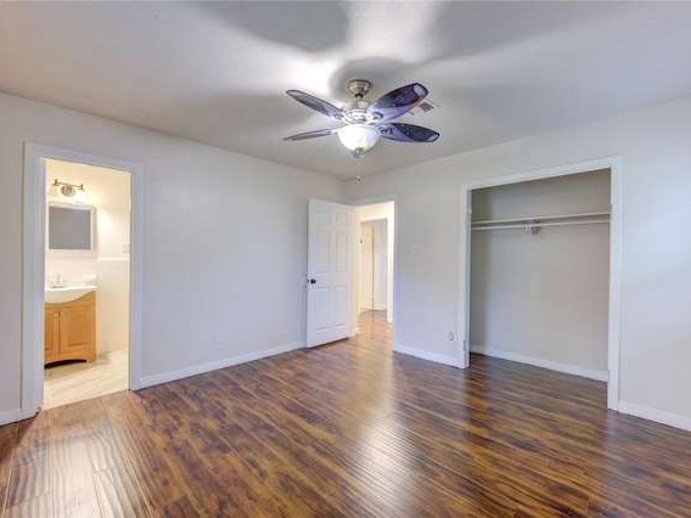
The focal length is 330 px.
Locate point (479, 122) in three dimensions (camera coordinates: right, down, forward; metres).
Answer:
(1.20, -1.22, 2.91)

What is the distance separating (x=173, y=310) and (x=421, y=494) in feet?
9.19

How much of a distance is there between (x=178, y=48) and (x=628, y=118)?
3.43 meters

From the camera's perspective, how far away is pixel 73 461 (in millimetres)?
2026

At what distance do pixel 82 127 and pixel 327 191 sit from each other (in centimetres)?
292

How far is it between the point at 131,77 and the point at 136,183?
44.9 inches

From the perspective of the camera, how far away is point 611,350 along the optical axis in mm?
2814

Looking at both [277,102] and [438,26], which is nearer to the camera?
[438,26]

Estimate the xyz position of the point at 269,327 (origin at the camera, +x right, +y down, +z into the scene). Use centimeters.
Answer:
(-98, 89, 421)

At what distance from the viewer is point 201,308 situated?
357cm

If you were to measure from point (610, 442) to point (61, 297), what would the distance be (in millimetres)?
5228

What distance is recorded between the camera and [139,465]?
1994mm

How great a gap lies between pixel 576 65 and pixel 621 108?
99 centimetres

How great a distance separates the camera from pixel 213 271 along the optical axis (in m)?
3.67

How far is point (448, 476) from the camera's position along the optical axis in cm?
191

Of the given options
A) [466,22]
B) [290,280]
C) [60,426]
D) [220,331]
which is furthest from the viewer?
[290,280]

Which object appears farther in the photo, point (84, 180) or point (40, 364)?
point (84, 180)

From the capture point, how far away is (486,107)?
2629 mm

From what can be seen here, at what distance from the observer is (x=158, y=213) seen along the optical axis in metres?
3.25

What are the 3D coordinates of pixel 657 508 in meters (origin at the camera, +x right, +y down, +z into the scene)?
(1.61, 1.29, 1.68)

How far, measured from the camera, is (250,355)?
398cm

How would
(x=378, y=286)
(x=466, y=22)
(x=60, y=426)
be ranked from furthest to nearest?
(x=378, y=286)
(x=60, y=426)
(x=466, y=22)
